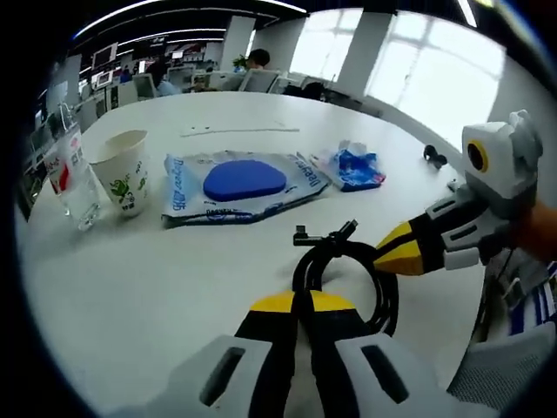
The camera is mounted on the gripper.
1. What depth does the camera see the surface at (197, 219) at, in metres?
About 0.172 metres.
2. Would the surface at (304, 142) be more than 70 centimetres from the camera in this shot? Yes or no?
No.
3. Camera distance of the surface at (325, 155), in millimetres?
About 373 millimetres.
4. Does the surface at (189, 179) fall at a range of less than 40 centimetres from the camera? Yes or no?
Yes.
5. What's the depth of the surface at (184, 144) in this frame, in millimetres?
About 280 millimetres.
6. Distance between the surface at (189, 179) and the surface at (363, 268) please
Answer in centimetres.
About 23.4 centimetres.
